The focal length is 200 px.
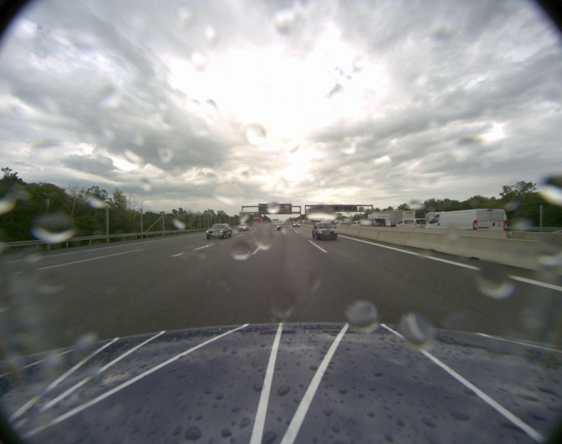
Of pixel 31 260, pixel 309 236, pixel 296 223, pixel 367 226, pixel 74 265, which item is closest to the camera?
pixel 74 265

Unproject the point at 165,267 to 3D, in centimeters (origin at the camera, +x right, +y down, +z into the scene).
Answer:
(-452, 169, 766)

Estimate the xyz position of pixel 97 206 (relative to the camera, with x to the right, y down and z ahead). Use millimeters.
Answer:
(-53673, -5281, 57243)

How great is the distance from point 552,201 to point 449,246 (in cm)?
7108

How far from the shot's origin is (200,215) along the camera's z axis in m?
52.6

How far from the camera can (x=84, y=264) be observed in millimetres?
8860

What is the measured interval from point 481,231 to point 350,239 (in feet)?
24.4

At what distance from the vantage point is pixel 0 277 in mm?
6961

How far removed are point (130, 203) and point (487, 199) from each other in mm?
119259

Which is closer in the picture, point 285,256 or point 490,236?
point 285,256

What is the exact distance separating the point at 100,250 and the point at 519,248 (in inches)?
855

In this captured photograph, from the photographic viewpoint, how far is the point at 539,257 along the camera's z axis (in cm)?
538

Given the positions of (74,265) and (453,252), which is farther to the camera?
(74,265)

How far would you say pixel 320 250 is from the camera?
10.4m

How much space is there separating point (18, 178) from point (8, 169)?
5.76 metres

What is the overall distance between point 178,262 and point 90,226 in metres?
57.2

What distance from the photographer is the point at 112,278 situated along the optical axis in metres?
6.30

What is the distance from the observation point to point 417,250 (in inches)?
385

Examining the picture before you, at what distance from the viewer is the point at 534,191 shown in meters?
61.3

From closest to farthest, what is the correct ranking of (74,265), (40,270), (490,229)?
(40,270), (74,265), (490,229)

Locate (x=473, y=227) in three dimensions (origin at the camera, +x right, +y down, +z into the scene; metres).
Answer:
(12.55, 0.23, 12.91)

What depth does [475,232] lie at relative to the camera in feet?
38.1

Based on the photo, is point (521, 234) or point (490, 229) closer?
point (521, 234)
